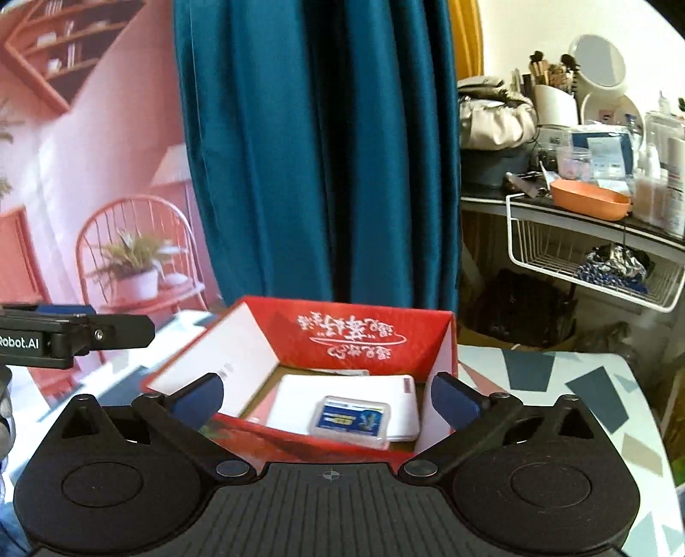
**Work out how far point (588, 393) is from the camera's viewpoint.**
It's 35.4 centimetres away.

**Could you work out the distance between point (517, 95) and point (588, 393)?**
Straight line: 59.8 centimetres.

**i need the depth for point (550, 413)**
Approximately 6.7 centimetres.

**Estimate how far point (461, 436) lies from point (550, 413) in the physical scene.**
Around 2.8 centimetres, point to point.

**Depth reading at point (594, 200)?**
It's 31.9 centimetres away.

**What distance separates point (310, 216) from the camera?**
51.2 centimetres from the camera.

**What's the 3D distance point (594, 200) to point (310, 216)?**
I get 45.0 centimetres.

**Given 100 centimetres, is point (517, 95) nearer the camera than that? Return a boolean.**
True

